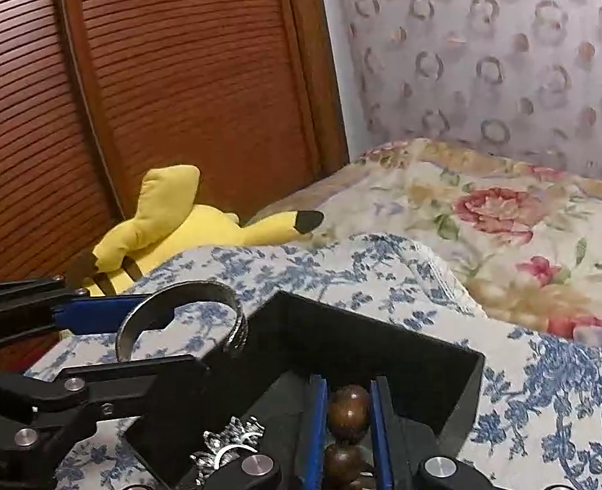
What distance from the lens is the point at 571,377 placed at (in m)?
0.18

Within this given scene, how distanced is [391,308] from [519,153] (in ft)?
6.10

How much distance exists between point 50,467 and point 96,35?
927mm

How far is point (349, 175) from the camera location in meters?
1.25

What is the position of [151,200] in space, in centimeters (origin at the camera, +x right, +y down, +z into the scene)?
(-25.7, -8.1, 64.5)

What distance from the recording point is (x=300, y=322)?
0.749 ft

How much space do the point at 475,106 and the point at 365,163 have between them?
912 mm

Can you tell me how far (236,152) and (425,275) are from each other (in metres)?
0.67

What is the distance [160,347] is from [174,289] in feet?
0.50

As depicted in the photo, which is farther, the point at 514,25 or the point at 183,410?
the point at 514,25

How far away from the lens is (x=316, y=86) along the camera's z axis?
53.57 inches

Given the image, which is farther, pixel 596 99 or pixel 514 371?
pixel 596 99

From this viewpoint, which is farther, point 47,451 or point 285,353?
point 285,353

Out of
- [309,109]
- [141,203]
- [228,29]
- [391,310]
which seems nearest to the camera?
[391,310]

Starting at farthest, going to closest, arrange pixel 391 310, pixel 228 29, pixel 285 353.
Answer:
pixel 228 29, pixel 391 310, pixel 285 353

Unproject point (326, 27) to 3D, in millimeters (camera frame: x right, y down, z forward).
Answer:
(105, -1200, 1945)

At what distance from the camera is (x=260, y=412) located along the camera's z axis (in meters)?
0.22

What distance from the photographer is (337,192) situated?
1140mm

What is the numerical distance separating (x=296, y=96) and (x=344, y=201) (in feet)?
1.50

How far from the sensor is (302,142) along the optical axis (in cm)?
132.7

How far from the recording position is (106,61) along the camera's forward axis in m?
0.76

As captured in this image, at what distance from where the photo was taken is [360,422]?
4.03 inches

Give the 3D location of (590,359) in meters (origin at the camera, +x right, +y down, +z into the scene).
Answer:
(0.176, 0.066, 0.187)
